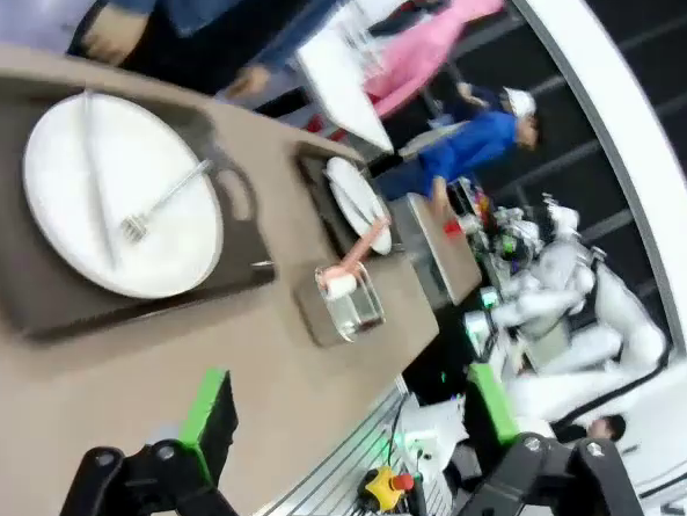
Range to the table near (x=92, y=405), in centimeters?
30.3 cm.

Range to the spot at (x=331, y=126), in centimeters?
139.8 cm.

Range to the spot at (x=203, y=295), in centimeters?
48.2 cm.

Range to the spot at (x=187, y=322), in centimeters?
44.3 cm.

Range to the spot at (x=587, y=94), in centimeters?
373.1 cm.

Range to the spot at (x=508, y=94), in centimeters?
294.7 cm.

